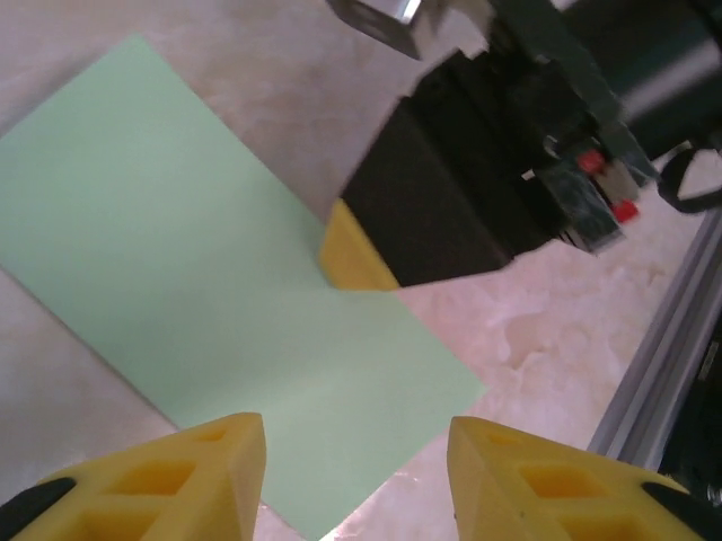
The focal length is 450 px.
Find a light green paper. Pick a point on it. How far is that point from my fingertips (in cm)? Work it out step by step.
Where the fingertips would meet: at (357, 436), depth ≈ 9.4 cm
Light green paper: at (147, 228), depth ≈ 18.7 cm
Ahead = object depth - fingertip depth = 18.7 - 9.4 = 9.3 cm
Right of the fingertips ≈ -8.8 cm
Down from the fingertips ≈ -5.4 cm
Total distance = √(ahead² + right² + down²) = √(9.3² + (-8.8)² + (-5.4)²) = 13.9 cm
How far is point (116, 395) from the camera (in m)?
0.166
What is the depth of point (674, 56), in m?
0.110
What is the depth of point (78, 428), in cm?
15.8
